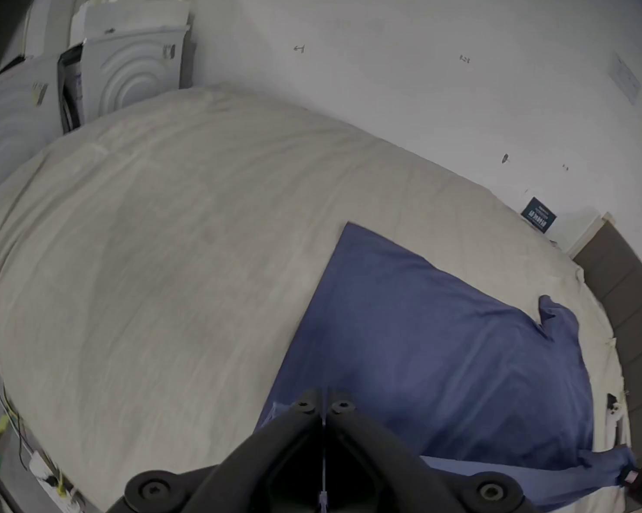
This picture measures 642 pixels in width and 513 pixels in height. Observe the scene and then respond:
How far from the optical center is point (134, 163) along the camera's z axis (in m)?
0.38

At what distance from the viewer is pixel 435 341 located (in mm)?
282

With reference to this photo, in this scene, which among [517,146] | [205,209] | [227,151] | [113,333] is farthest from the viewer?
[517,146]

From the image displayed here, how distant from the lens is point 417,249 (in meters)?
0.40

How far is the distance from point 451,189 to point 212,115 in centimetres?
76.7

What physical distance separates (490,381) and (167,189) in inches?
22.44

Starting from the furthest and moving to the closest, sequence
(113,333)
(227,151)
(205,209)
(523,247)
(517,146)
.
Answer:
(517,146), (523,247), (227,151), (205,209), (113,333)

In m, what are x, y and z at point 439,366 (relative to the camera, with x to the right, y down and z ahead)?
(0.146, 0.132, 0.258)

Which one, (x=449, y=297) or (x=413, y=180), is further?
(x=413, y=180)

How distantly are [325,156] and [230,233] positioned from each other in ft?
1.15

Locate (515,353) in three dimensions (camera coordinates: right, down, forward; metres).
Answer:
(0.322, 0.151, 0.301)

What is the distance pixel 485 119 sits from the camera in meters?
0.74

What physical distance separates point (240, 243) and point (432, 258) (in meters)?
0.31

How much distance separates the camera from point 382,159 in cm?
68.0

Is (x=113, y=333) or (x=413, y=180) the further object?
(x=413, y=180)

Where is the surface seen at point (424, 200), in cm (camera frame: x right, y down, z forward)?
(24.6, -13.8, 55.2)

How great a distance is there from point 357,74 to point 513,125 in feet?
2.16

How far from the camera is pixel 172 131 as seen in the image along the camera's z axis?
503 mm

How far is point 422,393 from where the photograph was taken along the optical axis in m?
0.23

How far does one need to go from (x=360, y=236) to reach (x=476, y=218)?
438 mm

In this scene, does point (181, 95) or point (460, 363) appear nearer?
point (460, 363)

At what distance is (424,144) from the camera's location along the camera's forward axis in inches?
35.95

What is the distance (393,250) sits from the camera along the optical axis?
37.5 cm
